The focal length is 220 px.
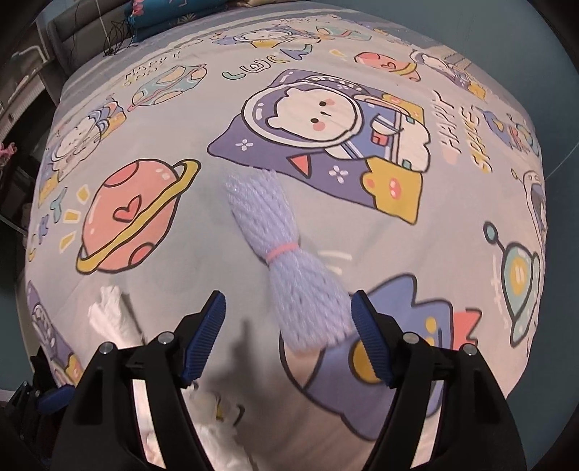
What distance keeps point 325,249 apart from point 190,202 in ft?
0.452

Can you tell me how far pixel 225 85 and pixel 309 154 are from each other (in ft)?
0.724

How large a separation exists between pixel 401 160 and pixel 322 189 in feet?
0.367

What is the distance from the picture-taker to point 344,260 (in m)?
0.184

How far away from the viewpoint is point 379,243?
0.190 m

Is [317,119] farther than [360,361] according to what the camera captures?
Yes

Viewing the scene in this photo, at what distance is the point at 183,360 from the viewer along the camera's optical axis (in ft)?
0.215

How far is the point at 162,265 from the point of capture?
177 mm

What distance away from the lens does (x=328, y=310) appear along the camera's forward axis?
14.6 cm

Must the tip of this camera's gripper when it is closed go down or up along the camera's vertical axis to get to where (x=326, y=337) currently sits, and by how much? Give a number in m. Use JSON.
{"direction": "down", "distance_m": 0.034}

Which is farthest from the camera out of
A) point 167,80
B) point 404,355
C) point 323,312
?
point 167,80

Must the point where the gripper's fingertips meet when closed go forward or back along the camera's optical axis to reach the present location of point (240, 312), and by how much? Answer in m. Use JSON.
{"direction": "forward", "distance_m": 0.035}

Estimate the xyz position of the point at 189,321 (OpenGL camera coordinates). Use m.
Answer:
(-0.045, -0.038, -0.087)

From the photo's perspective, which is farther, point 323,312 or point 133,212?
point 133,212

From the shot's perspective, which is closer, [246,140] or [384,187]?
[384,187]

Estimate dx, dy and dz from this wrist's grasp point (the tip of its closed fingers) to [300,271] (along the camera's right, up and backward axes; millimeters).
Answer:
(7, 11, -26)

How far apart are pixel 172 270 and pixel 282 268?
10.1 centimetres

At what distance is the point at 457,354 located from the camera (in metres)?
0.061

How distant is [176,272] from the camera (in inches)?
6.91

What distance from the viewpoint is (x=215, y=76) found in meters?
0.321

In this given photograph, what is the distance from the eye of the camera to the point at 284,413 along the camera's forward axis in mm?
130

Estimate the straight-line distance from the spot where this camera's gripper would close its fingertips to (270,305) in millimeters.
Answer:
45

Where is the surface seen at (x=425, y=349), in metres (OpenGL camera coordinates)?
(0.052, -0.043, -0.064)

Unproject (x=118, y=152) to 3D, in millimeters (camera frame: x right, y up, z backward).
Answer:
(-258, 125, -244)

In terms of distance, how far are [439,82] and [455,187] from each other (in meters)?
0.371

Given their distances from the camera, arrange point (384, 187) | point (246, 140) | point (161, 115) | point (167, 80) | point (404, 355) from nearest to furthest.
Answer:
point (404, 355)
point (384, 187)
point (246, 140)
point (161, 115)
point (167, 80)

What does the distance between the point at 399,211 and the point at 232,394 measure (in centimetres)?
22.3
